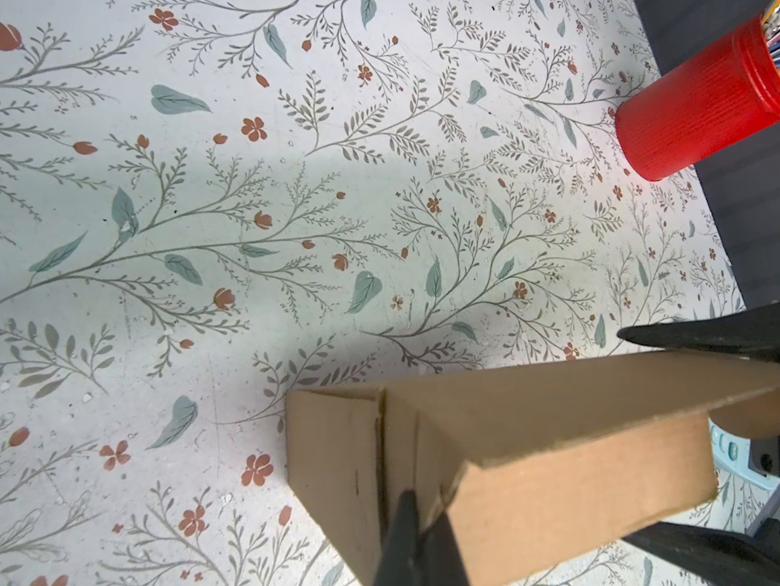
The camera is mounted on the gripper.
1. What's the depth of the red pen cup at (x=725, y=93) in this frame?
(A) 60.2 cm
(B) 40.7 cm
B
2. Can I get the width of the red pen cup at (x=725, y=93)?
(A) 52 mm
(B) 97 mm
B
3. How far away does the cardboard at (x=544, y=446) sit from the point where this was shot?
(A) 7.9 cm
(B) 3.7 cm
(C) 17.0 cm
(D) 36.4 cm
A
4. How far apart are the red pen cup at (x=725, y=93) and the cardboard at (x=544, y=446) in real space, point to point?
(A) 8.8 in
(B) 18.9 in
B
